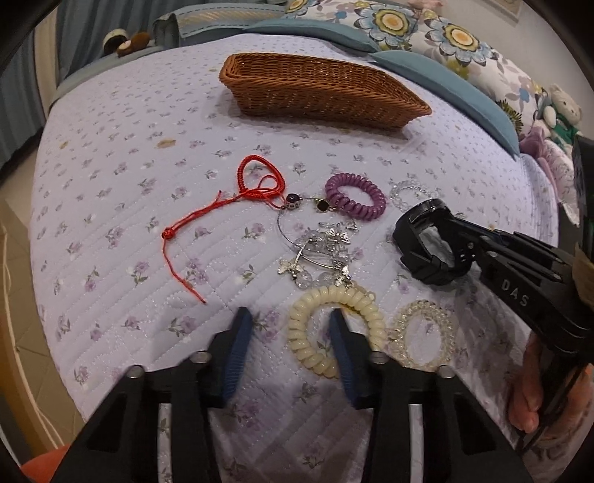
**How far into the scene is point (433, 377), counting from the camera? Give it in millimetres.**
63 millimetres

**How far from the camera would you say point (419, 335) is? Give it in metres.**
0.125 metres

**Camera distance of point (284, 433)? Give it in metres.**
0.089 metres

